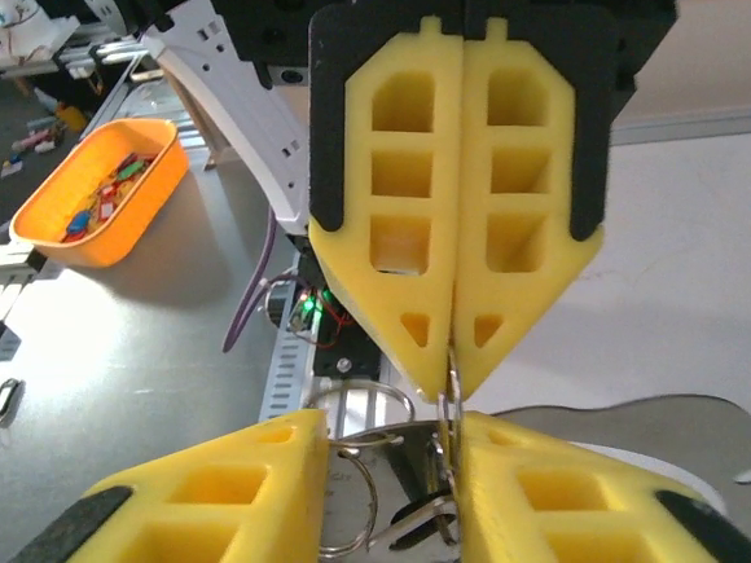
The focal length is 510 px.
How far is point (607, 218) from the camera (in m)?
0.575
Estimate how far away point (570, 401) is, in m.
0.457
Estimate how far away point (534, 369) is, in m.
0.482
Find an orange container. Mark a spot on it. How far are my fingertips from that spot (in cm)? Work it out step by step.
Where the fingertips would meet: at (390, 434), depth ≈ 9.4 cm
Orange container: at (42, 220), depth ≈ 70.9 cm
Forward = object depth − fingertip depth = 70.9 − 9.4 = 61.5 cm
Right of the fingertips ≈ -48.2 cm
Down from the fingertips ≈ -7.8 cm
Straight-line distance = √(forward² + right² + down²) = √(61.5² + (-48.2)² + (-7.8)²) = 78.5 cm
